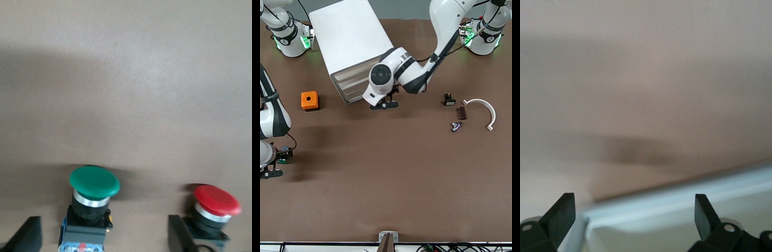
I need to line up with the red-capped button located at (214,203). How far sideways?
Something like 8.9 cm to the right.
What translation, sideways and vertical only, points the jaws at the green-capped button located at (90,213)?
1.0 cm to the left and 0.5 cm up, roughly.
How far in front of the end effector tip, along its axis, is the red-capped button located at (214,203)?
1.7 cm ahead.
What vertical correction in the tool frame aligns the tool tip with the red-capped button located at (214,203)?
Estimate: 0.5 cm up.
